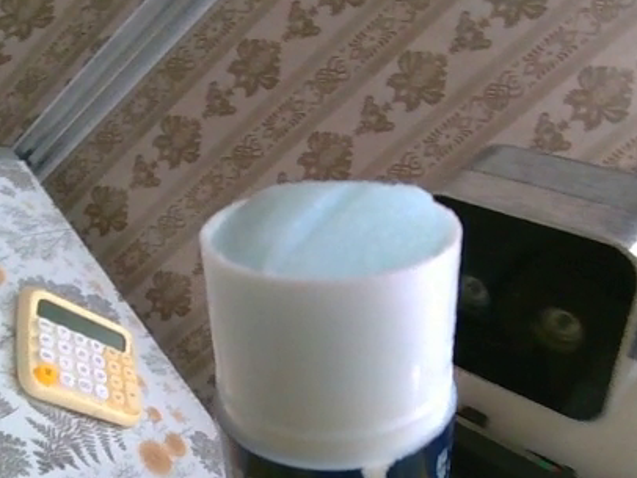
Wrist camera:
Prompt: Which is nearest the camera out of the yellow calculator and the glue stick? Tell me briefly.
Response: The closer one is the glue stick.

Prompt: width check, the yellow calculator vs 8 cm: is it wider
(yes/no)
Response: Yes.

